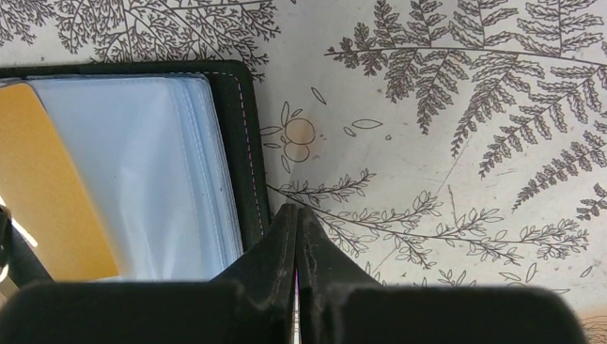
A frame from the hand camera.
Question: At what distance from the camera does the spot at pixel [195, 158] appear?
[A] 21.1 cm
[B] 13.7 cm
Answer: B

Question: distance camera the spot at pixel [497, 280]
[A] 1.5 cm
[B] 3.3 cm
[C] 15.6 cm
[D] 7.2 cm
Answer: C

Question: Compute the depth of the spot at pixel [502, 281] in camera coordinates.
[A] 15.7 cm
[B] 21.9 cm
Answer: A

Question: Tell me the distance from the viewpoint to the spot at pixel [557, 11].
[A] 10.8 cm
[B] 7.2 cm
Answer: A

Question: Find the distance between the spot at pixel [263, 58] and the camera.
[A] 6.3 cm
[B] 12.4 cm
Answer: B

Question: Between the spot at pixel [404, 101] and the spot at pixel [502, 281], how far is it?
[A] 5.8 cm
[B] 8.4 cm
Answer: B

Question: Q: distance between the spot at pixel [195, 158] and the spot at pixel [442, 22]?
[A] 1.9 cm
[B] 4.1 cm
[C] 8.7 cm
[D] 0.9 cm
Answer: C

